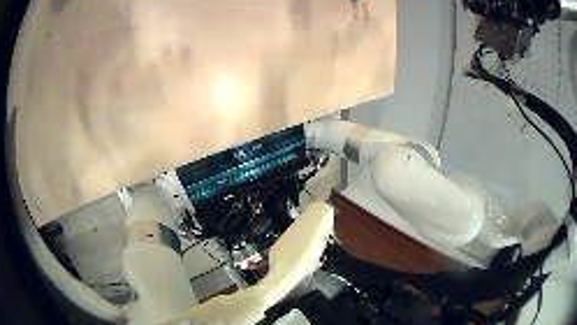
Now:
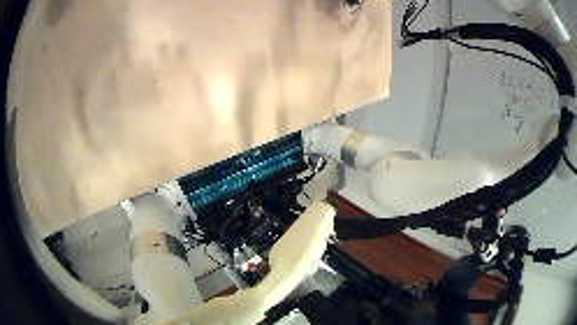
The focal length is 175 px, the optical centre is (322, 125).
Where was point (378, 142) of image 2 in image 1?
[383, 138]
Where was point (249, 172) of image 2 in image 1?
[249, 166]
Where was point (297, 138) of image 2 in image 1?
[299, 131]
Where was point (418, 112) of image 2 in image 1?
[422, 112]
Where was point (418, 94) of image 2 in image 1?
[422, 93]
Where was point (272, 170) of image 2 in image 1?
[272, 165]
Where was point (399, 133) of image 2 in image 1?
[403, 133]
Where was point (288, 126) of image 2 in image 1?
[290, 120]
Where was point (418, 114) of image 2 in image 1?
[422, 115]
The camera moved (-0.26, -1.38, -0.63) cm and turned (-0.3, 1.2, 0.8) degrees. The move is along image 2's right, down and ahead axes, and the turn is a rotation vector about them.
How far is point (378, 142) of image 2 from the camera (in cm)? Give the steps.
Same point in image 1: (383, 138)
Lens distortion: small
Without the rotation = (383, 138) rotated by (0.3, -1.2, -0.8) degrees = (379, 136)
Shift in y = 136 - 142 = -6 px, too small to triangulate
Estimated depth ≈ 37.0 cm
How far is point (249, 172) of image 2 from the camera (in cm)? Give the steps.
Same point in image 1: (249, 166)
Lens distortion: small
Without the rotation = (249, 166) rotated by (0.3, -1.2, -0.8) degrees = (245, 166)
Shift in y = 166 - 172 = -6 px, too small to triangulate
Estimated depth ≈ 39.9 cm
